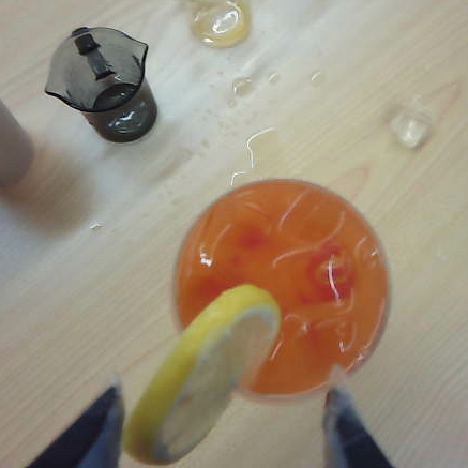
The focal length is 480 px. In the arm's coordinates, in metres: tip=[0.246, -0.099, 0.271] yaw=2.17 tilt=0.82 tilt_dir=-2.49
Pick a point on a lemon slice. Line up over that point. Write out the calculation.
Lemon slice: pixel (221, 350)
Spot straight below the gripper: (242, 396)
Gap right in the picture ≈ -0.003 m
Gap up in the picture ≈ 0.011 m
Picture right, in the arm's axes = (cos(yaw), sin(yaw)) = (cos(2.17), sin(2.17)) = (-0.564, 0.826)
Picture up, in the arm's axes = (-sin(yaw), cos(yaw)) = (-0.826, -0.564)
Move = gap right × picture right + gap up × picture up = -0.003 × (-0.564, 0.826) + 0.011 × (-0.826, -0.564) = (-0.007, -0.009) m
New position = tip + move = (0.246, -0.099) + (-0.007, -0.009) = (0.239, -0.108) m
Length of the move = √((-0.007)² + (-0.009)²) = 0.011 m
Lined up to begin with (within 0.02 m)? 0.011 < 0.02, so yes
